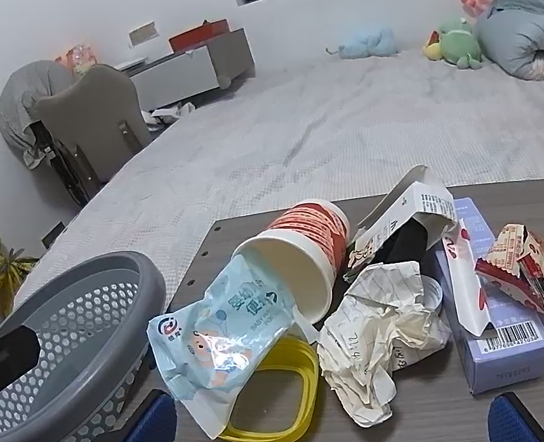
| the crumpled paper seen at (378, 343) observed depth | 187 mm. |
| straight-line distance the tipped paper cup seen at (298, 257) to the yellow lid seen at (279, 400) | 87 mm. |
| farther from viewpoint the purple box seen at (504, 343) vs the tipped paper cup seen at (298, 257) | The tipped paper cup. |
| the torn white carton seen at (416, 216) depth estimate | 227 mm. |
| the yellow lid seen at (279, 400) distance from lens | 215 mm. |
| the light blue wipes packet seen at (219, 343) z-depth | 207 mm. |
